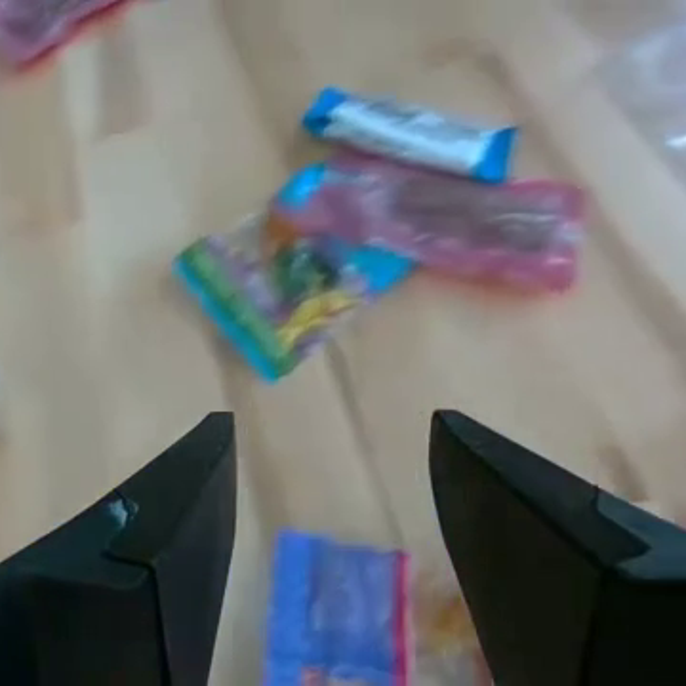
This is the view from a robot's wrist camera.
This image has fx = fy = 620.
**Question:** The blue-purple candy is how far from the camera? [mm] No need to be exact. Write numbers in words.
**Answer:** one hundred ninety-six millimetres

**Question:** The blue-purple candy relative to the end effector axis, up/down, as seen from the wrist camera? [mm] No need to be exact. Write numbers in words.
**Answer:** down: ninety-three millimetres

